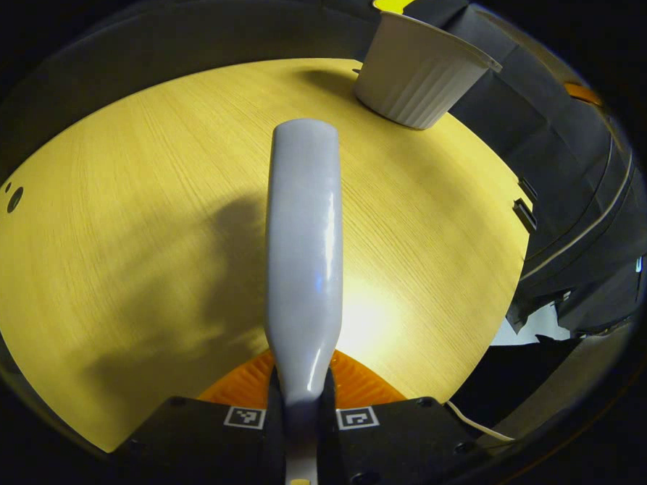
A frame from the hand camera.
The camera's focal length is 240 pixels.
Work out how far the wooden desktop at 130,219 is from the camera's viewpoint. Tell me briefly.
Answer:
It's 13.7 cm away.
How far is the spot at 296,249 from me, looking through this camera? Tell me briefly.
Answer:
Estimated at 9.3 cm.
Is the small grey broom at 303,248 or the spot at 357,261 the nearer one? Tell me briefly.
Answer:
The nearer one is the small grey broom at 303,248.
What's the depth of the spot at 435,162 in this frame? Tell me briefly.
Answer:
Estimated at 26.0 cm.
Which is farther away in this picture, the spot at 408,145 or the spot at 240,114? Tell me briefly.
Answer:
The more distant is the spot at 408,145.
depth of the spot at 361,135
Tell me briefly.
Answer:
Looks like 23.8 cm.
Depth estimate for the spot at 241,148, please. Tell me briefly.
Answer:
I'd say 18.7 cm.
